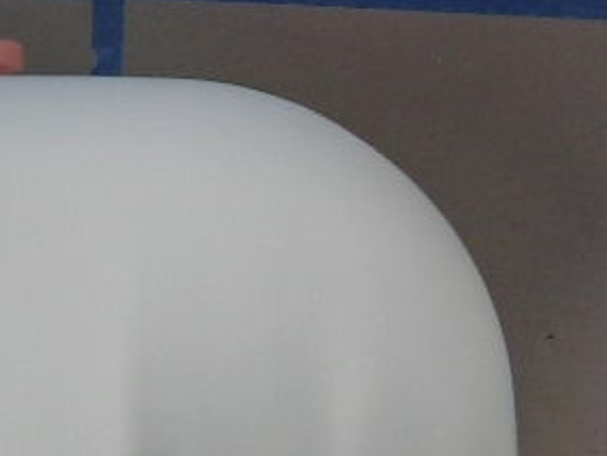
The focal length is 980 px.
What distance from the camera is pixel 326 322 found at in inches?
5.78

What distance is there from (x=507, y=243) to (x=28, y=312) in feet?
0.727

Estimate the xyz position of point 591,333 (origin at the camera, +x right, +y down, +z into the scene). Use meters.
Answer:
(0.097, 0.036, 0.340)

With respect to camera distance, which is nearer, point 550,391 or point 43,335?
point 43,335

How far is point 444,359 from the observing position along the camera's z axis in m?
0.153

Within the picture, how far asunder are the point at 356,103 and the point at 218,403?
0.647ft

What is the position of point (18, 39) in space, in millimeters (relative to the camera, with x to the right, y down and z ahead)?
(-92, -60, 316)

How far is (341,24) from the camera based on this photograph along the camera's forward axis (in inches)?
12.78

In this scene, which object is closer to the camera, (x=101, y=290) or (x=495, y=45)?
(x=101, y=290)

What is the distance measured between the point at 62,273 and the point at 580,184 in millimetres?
231

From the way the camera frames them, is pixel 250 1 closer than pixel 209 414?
No

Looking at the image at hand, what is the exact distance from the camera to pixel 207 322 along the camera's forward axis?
0.144m

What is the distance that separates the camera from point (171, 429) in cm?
14.3

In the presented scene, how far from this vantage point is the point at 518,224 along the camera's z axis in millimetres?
335

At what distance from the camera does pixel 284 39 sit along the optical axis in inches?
12.73

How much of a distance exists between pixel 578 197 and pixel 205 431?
0.223 m

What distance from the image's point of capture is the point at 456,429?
0.502ft

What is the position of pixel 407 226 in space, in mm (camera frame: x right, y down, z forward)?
(16, 0, 158)

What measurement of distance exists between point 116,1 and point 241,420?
20.8cm

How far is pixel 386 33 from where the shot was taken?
0.326 m

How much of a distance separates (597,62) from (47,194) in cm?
23.4
